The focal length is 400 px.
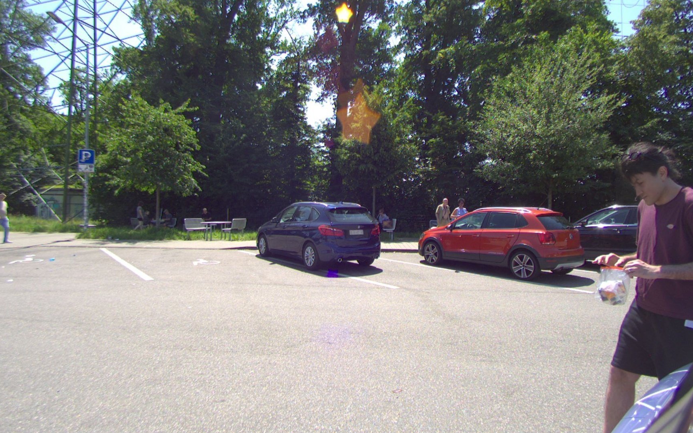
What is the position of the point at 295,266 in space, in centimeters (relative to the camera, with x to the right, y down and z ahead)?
(-125, 116, 972)

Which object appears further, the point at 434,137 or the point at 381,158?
the point at 434,137

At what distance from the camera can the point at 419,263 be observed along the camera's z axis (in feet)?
34.3

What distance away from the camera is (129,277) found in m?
7.79

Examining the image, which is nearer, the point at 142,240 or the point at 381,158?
the point at 142,240

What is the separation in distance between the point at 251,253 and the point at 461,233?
612cm

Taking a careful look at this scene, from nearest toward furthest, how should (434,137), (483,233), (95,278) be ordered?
(95,278)
(483,233)
(434,137)

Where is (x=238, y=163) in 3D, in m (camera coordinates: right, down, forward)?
(-8.33, -3.93, 30.22)

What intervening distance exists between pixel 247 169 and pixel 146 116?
8973mm

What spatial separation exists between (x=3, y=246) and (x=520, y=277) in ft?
52.3

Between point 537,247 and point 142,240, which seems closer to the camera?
point 537,247

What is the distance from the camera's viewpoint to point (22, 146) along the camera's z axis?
149 feet

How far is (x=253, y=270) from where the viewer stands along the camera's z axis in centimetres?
892

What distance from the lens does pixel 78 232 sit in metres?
19.6

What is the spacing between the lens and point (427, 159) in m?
31.2

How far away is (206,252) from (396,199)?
1665 cm

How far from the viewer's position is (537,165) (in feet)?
60.3

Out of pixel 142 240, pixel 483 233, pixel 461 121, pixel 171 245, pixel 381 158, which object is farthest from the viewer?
pixel 461 121

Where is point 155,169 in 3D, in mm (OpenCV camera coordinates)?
(-8421, -2000, 17258)

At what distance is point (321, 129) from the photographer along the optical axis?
26384mm

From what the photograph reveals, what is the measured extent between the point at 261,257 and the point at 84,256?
4.98 metres

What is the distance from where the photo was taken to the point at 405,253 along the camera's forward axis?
1254 centimetres

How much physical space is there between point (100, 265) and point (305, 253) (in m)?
4.94
